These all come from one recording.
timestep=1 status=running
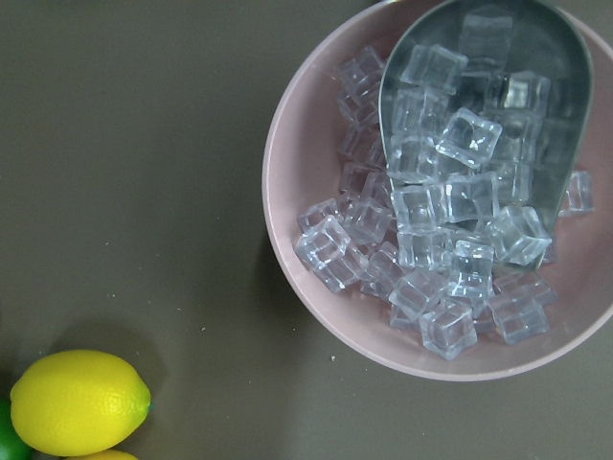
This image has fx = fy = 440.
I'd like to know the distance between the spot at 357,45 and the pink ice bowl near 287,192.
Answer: 3.6 inches
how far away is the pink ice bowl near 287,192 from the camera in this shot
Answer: 10.2 inches
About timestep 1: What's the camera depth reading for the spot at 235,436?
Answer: 13.1 inches
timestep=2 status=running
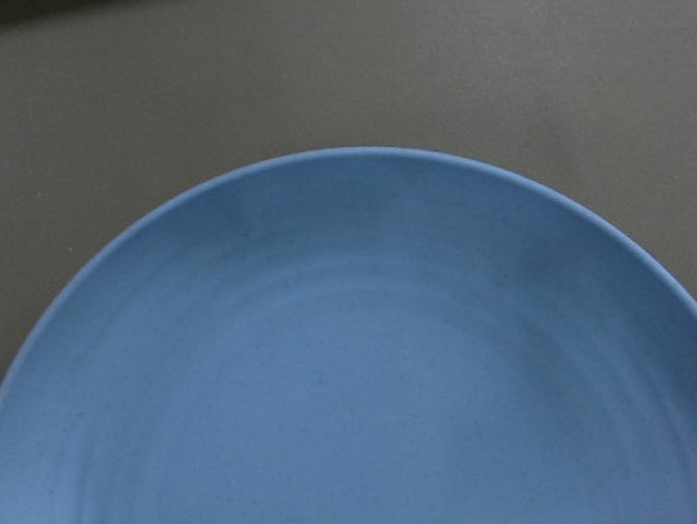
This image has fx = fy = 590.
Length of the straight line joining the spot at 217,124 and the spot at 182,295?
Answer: 2.5 inches
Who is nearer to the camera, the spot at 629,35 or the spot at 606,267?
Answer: The spot at 606,267
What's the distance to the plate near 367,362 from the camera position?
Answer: 7.4 inches
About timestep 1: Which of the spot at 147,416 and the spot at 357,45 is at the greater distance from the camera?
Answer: The spot at 147,416
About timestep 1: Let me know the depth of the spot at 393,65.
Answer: 9.0 inches
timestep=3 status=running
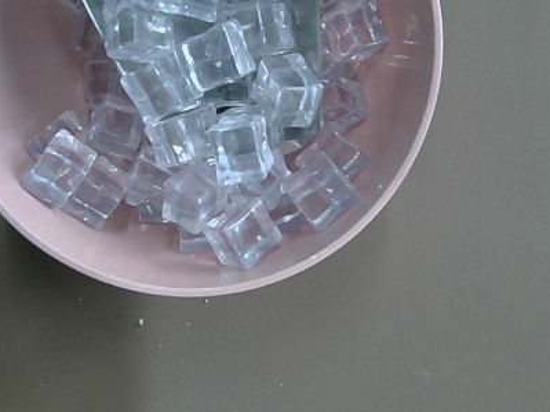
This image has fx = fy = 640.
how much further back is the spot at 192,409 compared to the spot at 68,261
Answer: 4.0 inches
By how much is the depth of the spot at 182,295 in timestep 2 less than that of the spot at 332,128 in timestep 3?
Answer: 4.9 inches
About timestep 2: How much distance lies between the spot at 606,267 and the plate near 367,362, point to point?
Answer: 3.0 inches
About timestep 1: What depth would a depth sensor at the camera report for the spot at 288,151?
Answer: 9.9 inches
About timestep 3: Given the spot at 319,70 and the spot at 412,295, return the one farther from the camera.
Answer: The spot at 412,295
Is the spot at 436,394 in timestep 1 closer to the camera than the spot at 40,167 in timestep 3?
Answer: No
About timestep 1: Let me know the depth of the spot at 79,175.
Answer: 13.4 inches
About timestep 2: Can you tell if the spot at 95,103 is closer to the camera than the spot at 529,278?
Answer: No
